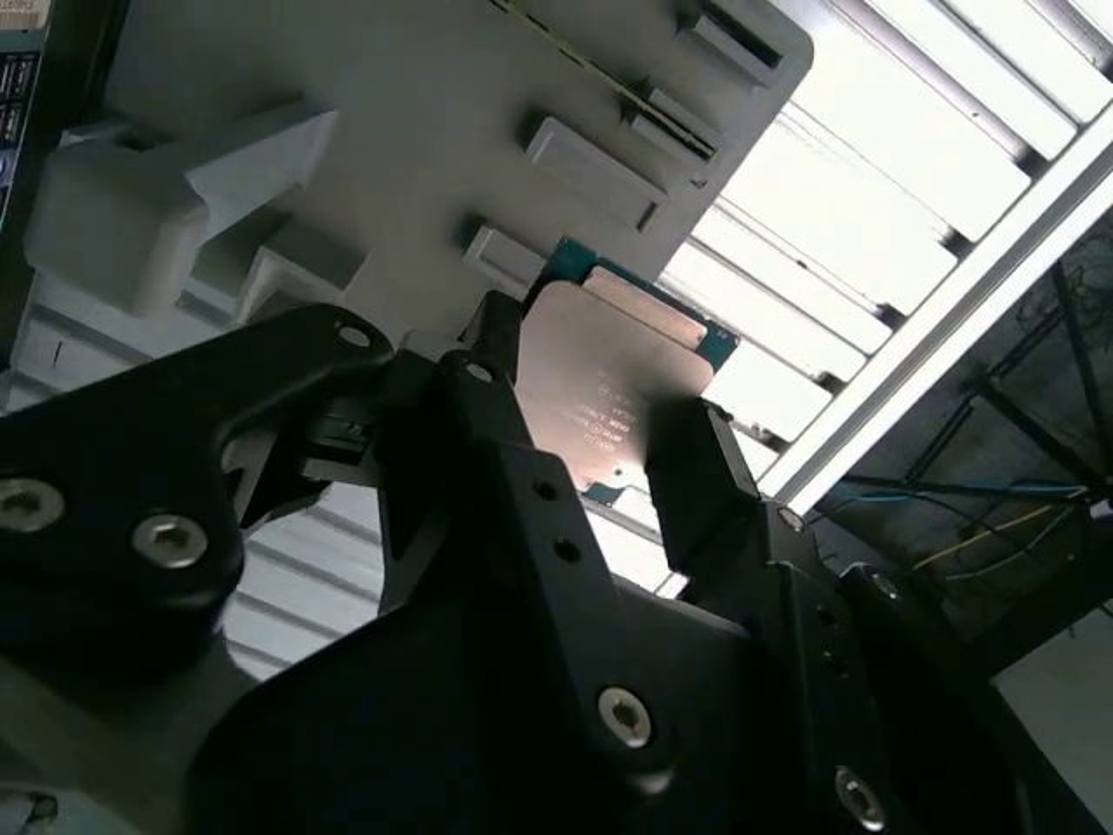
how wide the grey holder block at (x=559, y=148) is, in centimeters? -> 1.7 centimeters
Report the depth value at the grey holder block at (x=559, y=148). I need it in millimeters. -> 255 millimeters
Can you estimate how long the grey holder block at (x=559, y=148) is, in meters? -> 0.054 meters
